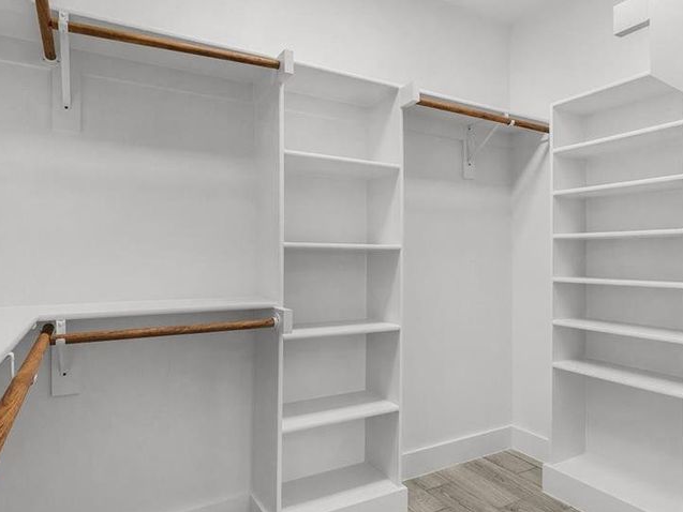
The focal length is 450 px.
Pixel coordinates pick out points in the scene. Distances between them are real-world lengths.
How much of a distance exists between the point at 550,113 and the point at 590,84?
312 mm

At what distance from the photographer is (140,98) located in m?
1.78

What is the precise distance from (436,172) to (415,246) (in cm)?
45

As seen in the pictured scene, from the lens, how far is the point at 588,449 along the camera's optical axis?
2.44 meters

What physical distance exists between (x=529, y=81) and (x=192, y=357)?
8.16ft

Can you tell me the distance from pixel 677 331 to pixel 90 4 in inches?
110

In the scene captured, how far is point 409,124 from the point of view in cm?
247

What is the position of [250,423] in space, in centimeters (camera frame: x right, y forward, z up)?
(-40, 200, -74)

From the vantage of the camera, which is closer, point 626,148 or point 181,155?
point 181,155

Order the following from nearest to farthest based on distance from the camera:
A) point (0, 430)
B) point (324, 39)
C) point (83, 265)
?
point (0, 430) → point (83, 265) → point (324, 39)

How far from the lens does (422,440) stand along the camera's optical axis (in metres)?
2.52

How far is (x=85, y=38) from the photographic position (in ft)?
5.01

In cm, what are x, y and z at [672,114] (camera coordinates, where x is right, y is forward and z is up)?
(152, 212, 65)

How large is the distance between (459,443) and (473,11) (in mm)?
2555

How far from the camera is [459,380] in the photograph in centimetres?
266

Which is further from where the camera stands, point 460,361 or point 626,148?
point 460,361

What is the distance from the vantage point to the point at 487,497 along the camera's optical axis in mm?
2251

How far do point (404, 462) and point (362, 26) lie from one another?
2297mm

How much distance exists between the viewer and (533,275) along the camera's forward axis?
2.73 meters

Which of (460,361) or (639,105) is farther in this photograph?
(460,361)

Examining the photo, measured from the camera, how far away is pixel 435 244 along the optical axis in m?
2.59

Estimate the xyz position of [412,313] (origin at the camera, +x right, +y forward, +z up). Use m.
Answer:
(0.39, 2.50, -0.31)

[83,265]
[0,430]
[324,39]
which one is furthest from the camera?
[324,39]
